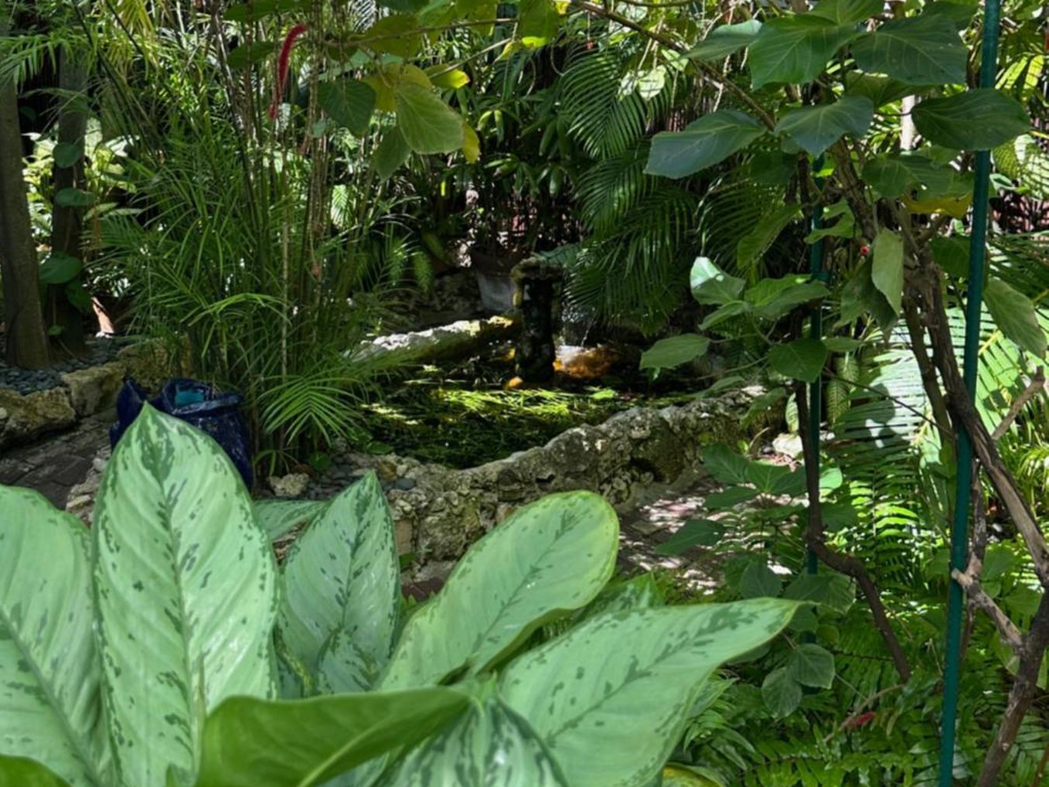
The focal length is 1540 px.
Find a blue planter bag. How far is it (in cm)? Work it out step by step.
Pixel: (192, 413)
Edges: (118, 391), (250, 441)
Apparent size = √((250 - 118)² + (441 - 391)²) = 141 px
Actual size ≈ 42.8 cm
Depth = focal length · actual size / apparent size = 1540 · 42.8 / 141 = 467.5 cm
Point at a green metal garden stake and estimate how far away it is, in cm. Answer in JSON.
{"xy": [967, 379], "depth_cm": 262.4}
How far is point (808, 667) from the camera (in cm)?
293.3
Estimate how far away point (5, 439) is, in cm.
536.4
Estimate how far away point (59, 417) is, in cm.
559.0
